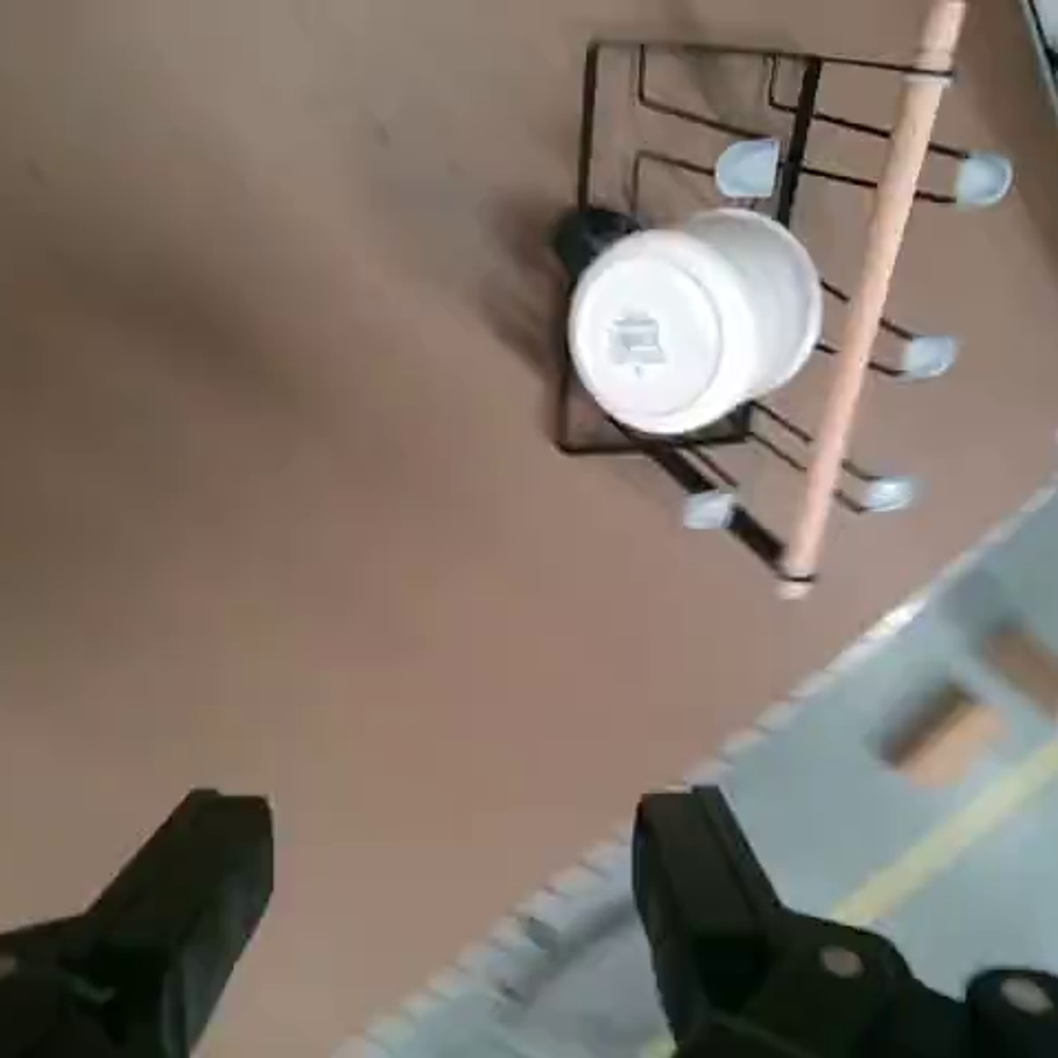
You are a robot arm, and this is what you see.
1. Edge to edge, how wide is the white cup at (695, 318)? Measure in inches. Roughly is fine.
Somewhere near 3 in.
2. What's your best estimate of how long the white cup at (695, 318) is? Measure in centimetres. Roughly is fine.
Maybe 13 cm.
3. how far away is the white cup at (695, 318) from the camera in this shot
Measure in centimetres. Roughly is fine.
I'd say 36 cm.
